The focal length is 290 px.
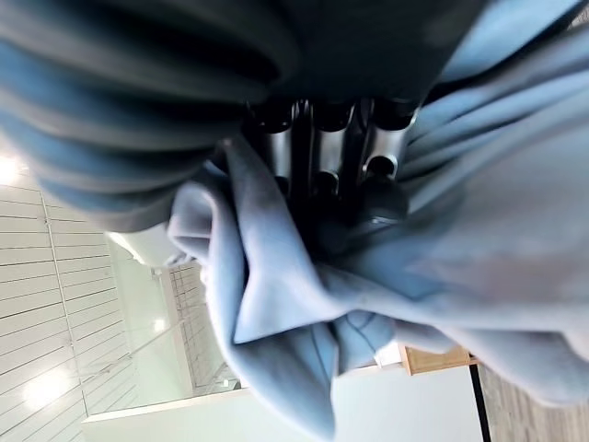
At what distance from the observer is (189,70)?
0.364 feet

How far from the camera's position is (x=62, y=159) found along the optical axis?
0.129 m

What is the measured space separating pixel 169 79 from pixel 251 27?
0.037 m

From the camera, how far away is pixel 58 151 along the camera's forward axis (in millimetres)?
126

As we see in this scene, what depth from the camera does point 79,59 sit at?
3.81 inches

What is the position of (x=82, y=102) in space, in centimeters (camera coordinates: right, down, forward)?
(-7.3, -4.9, 10.8)

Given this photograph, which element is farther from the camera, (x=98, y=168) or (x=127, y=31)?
(x=98, y=168)

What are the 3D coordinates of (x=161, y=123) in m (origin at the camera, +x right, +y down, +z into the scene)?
(-0.051, -0.048, 0.126)

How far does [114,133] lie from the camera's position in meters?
0.120

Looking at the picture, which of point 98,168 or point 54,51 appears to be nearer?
point 54,51

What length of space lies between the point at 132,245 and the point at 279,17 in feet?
0.527

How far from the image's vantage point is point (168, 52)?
105 millimetres

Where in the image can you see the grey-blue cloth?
(294, 304)

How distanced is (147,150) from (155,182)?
0.018 m

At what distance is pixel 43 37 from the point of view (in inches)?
3.65

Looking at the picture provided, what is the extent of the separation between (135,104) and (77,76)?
1.9cm

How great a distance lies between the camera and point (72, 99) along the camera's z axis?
10.6cm
